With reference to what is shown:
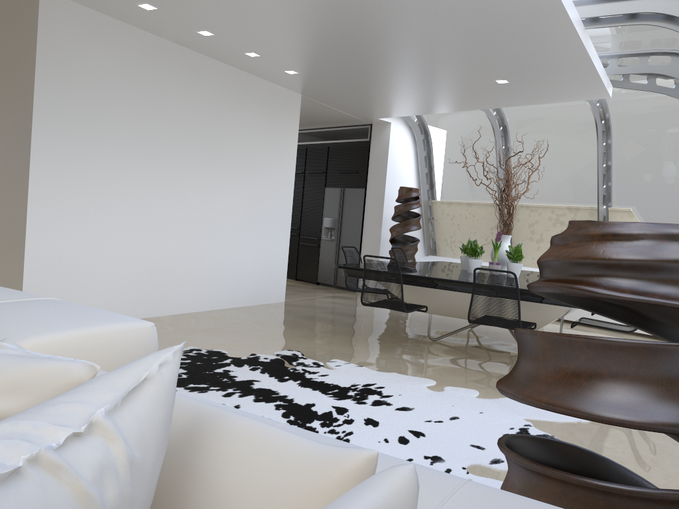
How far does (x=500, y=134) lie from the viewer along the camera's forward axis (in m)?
9.14

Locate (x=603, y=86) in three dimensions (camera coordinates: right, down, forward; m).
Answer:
(2.88, -1.84, 6.42)

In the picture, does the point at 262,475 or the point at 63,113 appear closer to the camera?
the point at 262,475

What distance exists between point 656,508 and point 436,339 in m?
4.96

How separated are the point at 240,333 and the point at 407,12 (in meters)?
3.31

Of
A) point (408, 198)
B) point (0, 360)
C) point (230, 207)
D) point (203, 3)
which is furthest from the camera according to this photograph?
point (408, 198)

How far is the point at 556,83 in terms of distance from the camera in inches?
254

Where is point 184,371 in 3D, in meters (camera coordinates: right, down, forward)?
(-1.12, 0.84, 4.22)

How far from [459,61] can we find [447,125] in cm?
395

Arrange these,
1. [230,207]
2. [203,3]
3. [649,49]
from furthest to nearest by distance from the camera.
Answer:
[230,207]
[649,49]
[203,3]

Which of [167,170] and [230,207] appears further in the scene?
[230,207]

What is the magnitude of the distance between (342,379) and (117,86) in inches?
140

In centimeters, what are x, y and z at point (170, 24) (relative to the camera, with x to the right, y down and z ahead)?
(-160, -217, 556)

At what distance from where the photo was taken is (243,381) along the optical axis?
4102mm

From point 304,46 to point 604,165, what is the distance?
476 centimetres

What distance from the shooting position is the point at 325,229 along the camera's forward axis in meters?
10.8

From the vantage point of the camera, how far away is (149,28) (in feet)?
18.8

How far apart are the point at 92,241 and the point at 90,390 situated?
5.27 metres

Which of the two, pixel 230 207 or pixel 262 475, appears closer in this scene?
pixel 262 475

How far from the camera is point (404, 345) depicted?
5909 mm

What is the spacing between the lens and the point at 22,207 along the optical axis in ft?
16.5

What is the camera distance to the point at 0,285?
17.0 ft

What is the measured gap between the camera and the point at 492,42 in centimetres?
527
